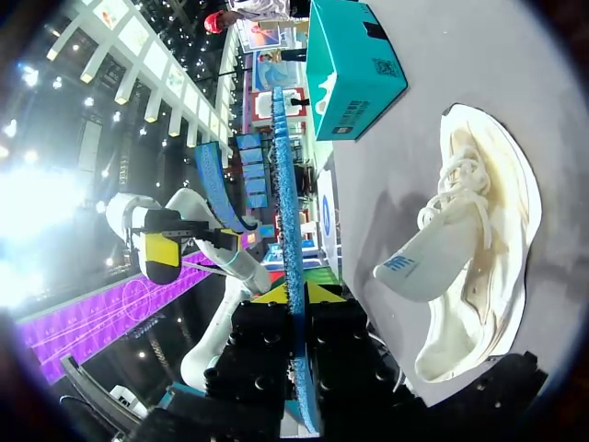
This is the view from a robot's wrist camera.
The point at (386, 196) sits 0.45 metres from the camera.
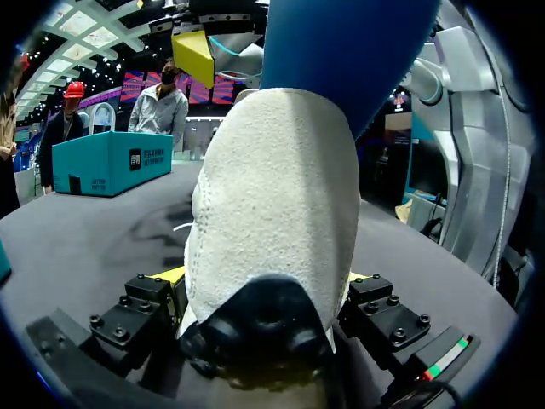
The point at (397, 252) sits 0.19 metres from the camera.
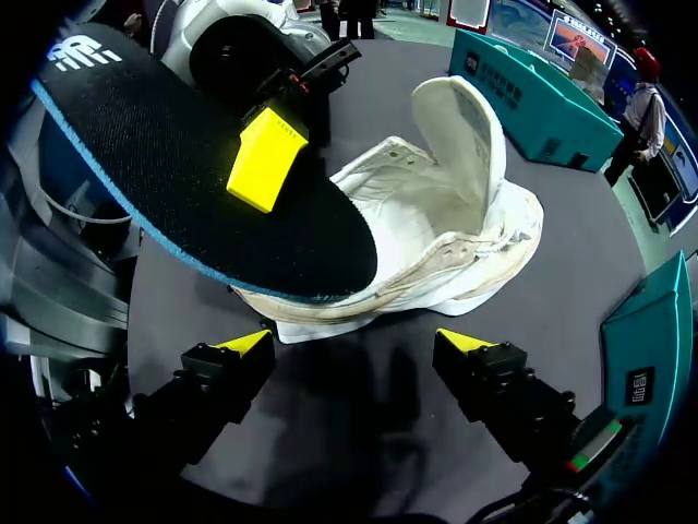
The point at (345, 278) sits 0.11 metres from the camera.
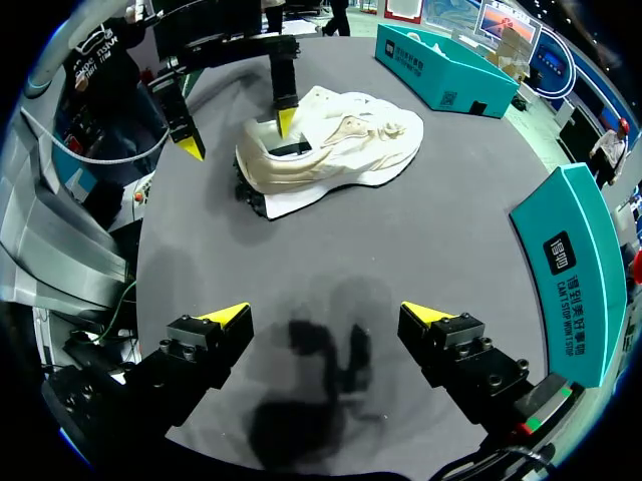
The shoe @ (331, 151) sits 0.21 metres from the camera.
